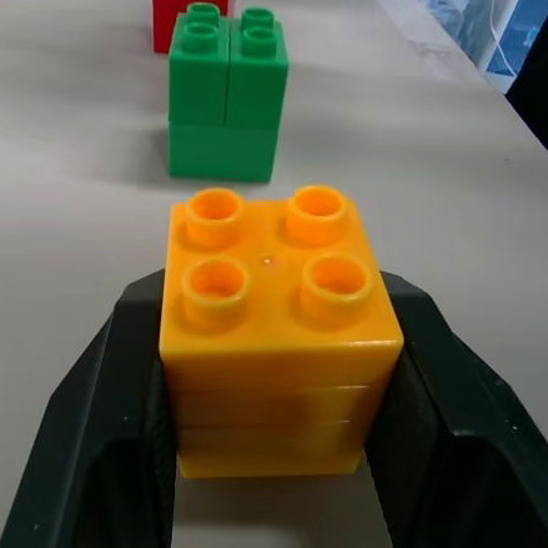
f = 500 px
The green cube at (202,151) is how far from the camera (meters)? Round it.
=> 0.14 meters or so.
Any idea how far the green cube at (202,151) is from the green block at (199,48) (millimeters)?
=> 28 millimeters
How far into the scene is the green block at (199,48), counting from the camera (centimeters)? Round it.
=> About 13 centimeters from the camera.
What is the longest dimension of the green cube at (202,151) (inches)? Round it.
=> It measures roughly 1 inch.
